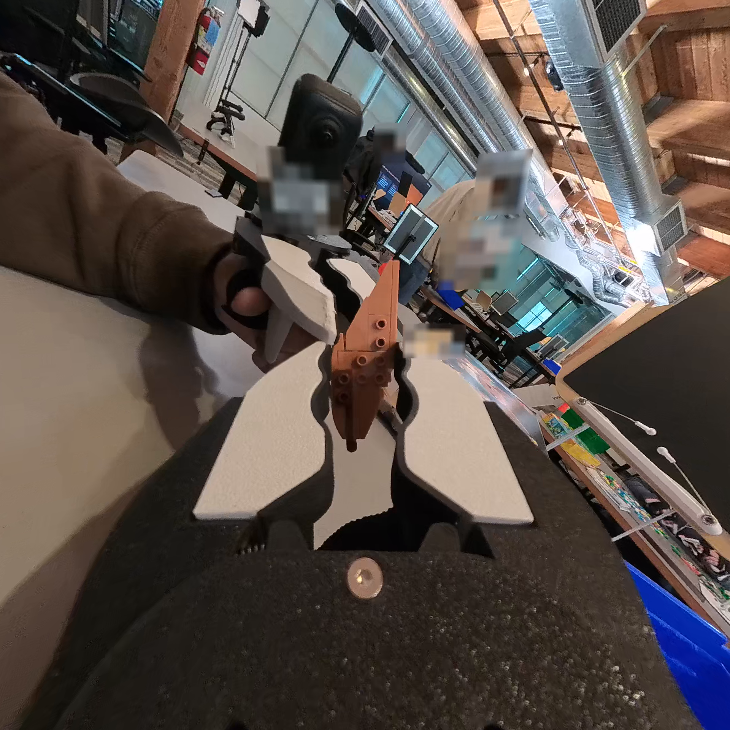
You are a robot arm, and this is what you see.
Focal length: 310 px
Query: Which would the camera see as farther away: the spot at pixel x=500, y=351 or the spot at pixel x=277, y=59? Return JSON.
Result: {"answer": "spot at pixel x=277, y=59"}
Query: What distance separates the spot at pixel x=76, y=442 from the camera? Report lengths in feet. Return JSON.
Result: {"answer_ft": 0.6}
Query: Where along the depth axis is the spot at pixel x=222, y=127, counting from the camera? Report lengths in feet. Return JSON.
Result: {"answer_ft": 5.5}
